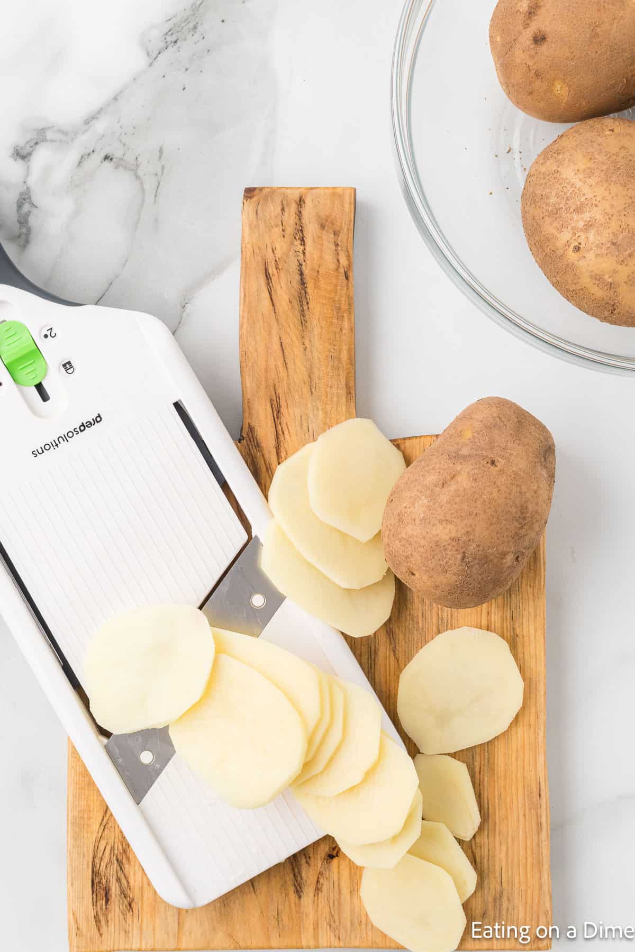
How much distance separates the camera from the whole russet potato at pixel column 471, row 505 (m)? about 0.535 metres
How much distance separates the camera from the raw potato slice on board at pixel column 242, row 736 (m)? about 0.565 metres
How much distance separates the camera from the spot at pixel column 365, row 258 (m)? about 0.640 metres
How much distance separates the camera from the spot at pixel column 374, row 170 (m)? about 0.642 metres
